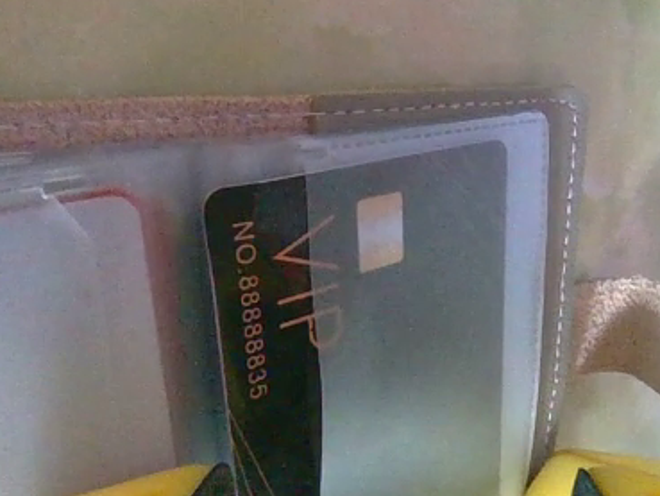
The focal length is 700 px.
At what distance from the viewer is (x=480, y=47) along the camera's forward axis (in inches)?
4.72

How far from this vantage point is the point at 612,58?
138mm

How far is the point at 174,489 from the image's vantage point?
0.271ft

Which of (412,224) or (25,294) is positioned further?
(412,224)

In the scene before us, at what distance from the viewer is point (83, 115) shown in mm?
87

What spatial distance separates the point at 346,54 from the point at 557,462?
91 millimetres

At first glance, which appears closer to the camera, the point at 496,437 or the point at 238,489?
the point at 238,489

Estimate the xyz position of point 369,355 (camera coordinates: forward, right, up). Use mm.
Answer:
(108, 6, -16)

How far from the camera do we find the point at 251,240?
0.303 feet

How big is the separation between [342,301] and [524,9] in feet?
0.209

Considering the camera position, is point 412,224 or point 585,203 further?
point 585,203

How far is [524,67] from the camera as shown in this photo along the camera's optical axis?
0.413ft

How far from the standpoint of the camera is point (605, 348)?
15.1 centimetres

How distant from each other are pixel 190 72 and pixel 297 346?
0.040 metres

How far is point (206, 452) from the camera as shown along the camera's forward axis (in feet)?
0.322

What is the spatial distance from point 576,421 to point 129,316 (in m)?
0.111

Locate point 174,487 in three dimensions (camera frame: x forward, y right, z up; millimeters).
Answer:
(83, -18, -28)

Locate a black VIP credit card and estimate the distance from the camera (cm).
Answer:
(270, 346), 9.7 cm

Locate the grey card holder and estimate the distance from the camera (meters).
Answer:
(430, 113), 0.115 meters
